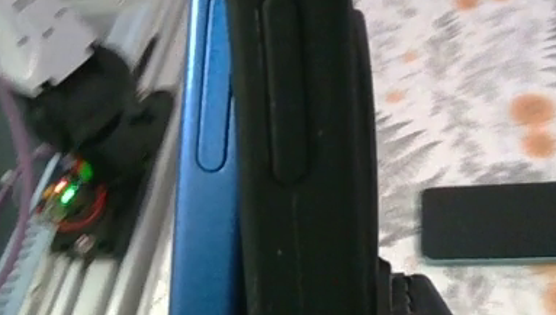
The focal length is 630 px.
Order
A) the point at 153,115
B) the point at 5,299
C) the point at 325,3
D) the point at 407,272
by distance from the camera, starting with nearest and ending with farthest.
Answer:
the point at 325,3
the point at 407,272
the point at 5,299
the point at 153,115

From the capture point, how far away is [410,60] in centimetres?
63.2

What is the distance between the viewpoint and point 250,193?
6.2cm

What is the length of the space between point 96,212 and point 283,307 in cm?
54.4

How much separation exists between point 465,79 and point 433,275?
0.213 meters

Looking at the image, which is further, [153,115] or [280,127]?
[153,115]

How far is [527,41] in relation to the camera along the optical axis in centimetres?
60.5

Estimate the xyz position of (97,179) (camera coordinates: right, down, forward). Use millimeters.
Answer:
(-162, 18, 597)

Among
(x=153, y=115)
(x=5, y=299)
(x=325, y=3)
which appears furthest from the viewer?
(x=153, y=115)

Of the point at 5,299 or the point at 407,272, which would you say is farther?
the point at 5,299

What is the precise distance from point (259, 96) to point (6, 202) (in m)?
0.638

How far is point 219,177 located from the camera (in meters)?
0.070

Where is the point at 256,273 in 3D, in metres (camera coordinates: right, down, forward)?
(-0.002, 0.011, 0.064)

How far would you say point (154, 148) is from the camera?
62.3 cm

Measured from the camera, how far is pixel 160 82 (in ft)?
2.304

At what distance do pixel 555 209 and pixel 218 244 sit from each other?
1.530 ft

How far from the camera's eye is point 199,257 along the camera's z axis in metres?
0.071

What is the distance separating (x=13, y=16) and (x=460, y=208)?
36.6 cm

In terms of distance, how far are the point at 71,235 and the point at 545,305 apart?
0.398 metres

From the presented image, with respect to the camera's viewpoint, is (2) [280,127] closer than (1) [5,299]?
Yes

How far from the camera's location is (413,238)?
1.651 ft

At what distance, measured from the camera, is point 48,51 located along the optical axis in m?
0.481

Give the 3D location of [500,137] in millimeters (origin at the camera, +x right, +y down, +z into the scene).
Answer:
(200, -18, 542)
